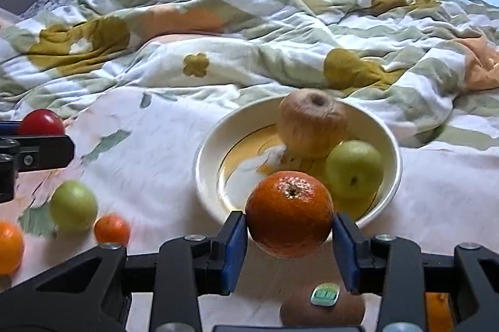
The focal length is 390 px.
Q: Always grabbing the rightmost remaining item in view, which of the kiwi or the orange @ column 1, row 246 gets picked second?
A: the orange
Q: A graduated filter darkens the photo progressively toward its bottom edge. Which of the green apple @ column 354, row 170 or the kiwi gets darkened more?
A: the kiwi
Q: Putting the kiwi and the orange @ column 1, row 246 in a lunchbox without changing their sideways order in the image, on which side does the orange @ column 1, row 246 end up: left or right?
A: left
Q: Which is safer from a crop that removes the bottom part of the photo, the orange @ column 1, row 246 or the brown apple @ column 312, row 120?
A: the brown apple
